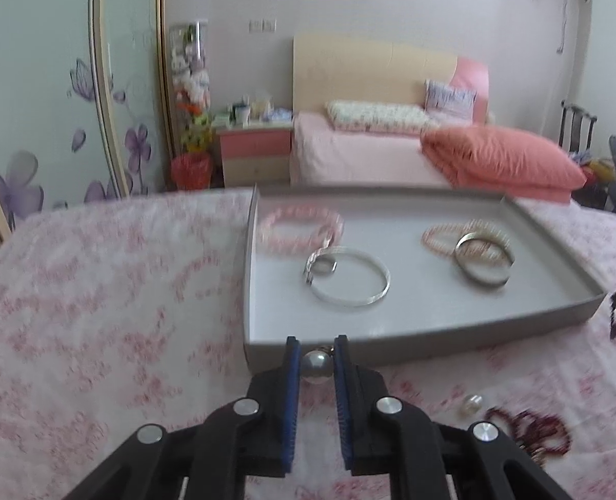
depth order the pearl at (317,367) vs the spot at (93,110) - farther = spot at (93,110)
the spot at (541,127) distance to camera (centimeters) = 221.2
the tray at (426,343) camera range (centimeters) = 18.1
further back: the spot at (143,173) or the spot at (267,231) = spot at (143,173)
